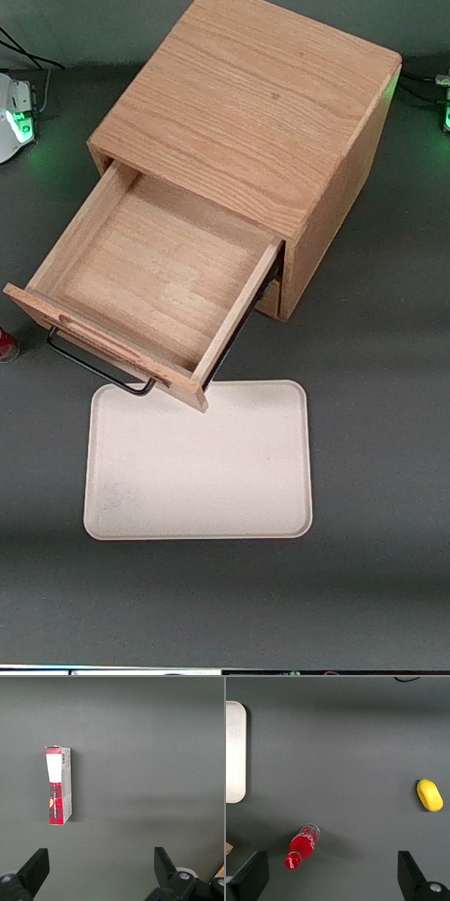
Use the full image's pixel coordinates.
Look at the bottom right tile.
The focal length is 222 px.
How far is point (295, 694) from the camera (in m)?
0.58
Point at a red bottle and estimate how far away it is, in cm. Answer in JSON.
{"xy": [301, 846], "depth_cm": 46.4}
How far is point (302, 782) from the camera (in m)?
0.60
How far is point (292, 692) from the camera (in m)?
0.58
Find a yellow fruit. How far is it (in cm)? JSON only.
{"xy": [429, 795], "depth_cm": 53.6}
